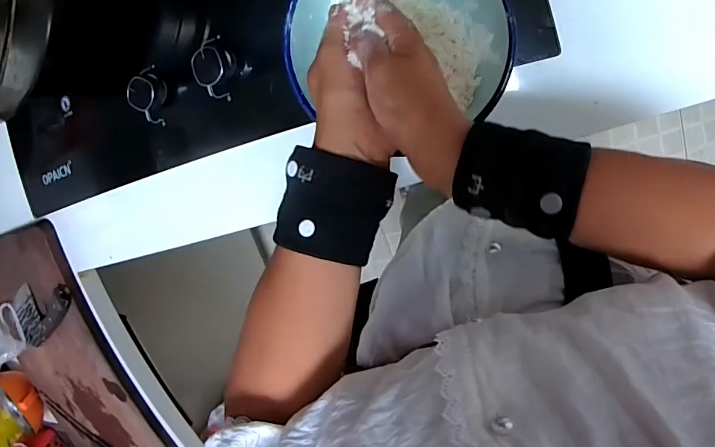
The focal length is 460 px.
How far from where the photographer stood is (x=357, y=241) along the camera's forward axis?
0.922ft

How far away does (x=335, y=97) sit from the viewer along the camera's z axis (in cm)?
26.7

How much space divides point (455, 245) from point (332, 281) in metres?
0.088

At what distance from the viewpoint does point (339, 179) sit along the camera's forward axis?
26.5 centimetres

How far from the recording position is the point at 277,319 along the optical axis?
27.2cm

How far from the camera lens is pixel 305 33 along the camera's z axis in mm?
356

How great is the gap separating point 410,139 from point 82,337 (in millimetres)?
647

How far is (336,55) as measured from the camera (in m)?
0.276

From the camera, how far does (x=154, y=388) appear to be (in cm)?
69.3

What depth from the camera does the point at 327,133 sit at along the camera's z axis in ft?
0.876

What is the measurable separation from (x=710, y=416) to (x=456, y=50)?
1.085 feet

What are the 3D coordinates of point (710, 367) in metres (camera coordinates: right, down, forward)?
(0.131, 0.063, 0.133)

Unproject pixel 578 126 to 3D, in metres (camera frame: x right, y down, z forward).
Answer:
(0.212, -0.091, 0.398)

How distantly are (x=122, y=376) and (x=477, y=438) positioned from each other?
669 millimetres

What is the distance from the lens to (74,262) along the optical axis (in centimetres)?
59.9

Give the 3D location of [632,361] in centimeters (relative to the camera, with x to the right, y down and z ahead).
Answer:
(10.3, 5.8, 15.1)
